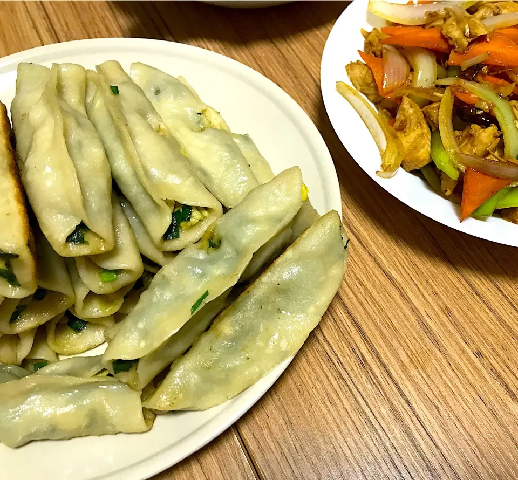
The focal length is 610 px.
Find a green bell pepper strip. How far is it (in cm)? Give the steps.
Pixel: (442, 156)
Opposite edges: (431, 132), (454, 179)
Span in the image = √((454 − 431)² + (179 − 132)²) = 52 px
Physical span ≈ 2.5 cm
Distance = focal length × physical span ÷ span in the image = 610 × 2.5 ÷ 52 = 29.3 cm
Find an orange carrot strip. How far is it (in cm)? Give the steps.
Pixel: (420, 40)
Opposite edges: (383, 38), (447, 42)
Span in the image = √((447 − 383)² + (42 − 38)²) = 64 px
Physical span ≈ 3.3 cm
Distance = focal length × physical span ÷ span in the image = 610 × 3.3 ÷ 64 = 31.5 cm
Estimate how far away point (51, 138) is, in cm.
24.5
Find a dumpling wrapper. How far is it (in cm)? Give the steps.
Pixel: (260, 324)
Opposite edges: (167, 410), (343, 238)
Span in the image = √((343 − 167)² + (410 − 238)²) = 246 px
Physical span ≈ 10.0 cm
Distance = focal length × physical span ÷ span in the image = 610 × 10.0 ÷ 246 = 24.8 cm
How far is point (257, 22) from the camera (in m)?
0.383
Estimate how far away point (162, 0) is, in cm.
38.9
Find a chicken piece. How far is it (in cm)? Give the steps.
Pixel: (413, 135)
Opposite edges: (407, 96), (418, 168)
Span in the image = √((418 − 407)² + (168 − 96)²) = 73 px
Physical span ≈ 3.5 cm
Distance = focal length × physical span ÷ span in the image = 610 × 3.5 ÷ 73 = 29.2 cm
